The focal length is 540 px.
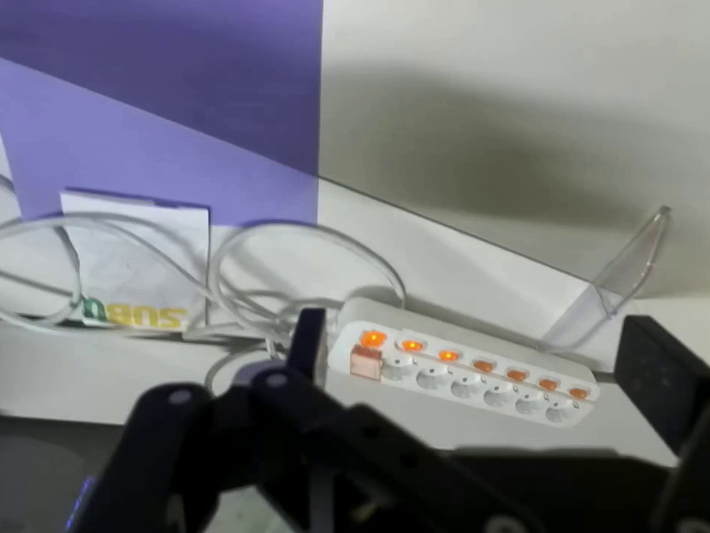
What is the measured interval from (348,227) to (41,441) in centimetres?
48.1

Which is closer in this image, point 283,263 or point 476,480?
point 476,480

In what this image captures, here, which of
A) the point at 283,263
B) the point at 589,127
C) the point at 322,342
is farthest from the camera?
the point at 283,263

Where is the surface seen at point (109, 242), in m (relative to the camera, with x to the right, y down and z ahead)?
(-0.223, -0.022, 0.501)

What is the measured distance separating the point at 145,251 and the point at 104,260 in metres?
0.041

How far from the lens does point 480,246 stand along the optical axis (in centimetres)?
52.7

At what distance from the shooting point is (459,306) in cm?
57.0

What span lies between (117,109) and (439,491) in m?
0.449

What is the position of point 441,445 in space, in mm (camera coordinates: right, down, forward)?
(115, 238, 719)

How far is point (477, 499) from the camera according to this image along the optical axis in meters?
0.073

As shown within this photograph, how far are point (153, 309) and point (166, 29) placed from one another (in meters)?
0.265

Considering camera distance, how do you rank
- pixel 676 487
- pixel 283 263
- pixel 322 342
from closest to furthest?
1. pixel 676 487
2. pixel 322 342
3. pixel 283 263

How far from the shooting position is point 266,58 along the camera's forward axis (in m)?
0.423

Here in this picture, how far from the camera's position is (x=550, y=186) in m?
0.491

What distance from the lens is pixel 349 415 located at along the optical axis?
9.6cm

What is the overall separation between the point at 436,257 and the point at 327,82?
198 millimetres

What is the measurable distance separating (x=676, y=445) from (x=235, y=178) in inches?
16.35

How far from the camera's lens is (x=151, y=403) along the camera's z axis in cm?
10.7

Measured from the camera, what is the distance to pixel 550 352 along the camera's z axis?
593 mm

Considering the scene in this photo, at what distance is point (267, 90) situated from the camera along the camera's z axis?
0.437 metres

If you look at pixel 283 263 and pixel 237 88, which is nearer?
pixel 237 88

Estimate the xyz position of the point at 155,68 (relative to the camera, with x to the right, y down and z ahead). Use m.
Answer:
(-0.154, -0.153, 0.426)

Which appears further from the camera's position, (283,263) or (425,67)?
(283,263)
